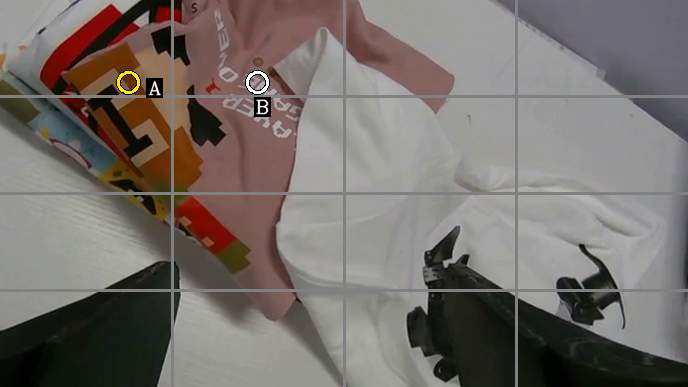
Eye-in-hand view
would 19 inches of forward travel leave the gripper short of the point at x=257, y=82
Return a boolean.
false
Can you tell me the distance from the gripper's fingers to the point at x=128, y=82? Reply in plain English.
Close to 7.8 inches.
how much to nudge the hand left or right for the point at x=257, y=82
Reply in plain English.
It comes to 1.8 inches left.
